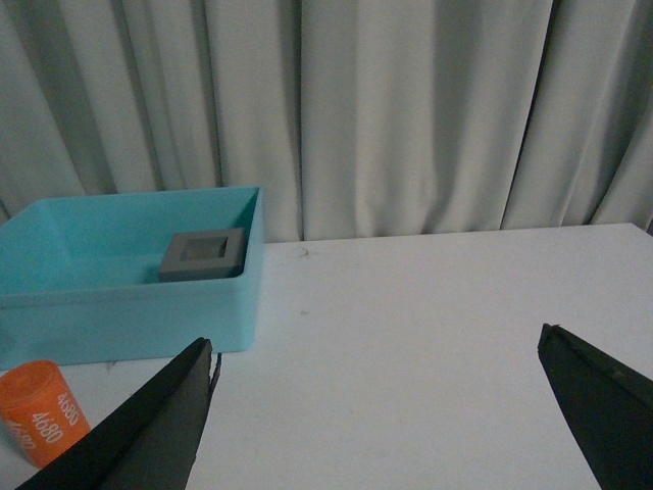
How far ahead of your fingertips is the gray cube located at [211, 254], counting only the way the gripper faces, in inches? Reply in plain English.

13.0 in or so.

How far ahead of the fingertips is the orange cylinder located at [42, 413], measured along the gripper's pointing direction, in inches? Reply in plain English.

4.9 in ahead.

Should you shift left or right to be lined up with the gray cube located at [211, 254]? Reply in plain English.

Should be left.

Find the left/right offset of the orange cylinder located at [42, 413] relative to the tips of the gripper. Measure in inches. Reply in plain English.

For the orange cylinder located at [42, 413]: 8.9 in to the left.

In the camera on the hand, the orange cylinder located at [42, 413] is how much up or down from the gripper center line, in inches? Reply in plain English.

Around 7.5 in down, I think.

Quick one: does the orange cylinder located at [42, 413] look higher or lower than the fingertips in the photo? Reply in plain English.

The orange cylinder located at [42, 413] is lower in the photo.

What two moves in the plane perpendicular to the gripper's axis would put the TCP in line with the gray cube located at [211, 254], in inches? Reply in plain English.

To center the gray cube located at [211, 254] on the tool axis, the gripper moves 5.6 in to the left and 6.7 in down.

